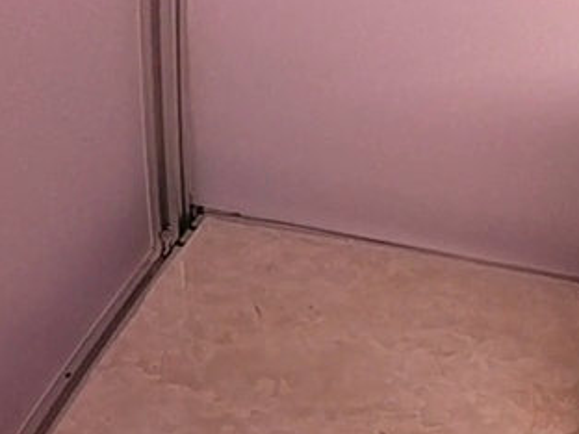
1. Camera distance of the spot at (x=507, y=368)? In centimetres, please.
It's 43.6 cm away.
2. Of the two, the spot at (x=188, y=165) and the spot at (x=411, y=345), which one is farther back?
I think the spot at (x=188, y=165).
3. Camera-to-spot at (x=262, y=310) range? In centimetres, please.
I'd say 48.6 cm.
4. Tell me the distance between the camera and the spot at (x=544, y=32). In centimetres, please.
Roughly 46.1 cm.
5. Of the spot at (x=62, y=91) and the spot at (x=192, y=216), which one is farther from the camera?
That's the spot at (x=192, y=216).
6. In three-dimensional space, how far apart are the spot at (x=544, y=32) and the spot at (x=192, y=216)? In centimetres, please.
Straight line: 35.2 cm.
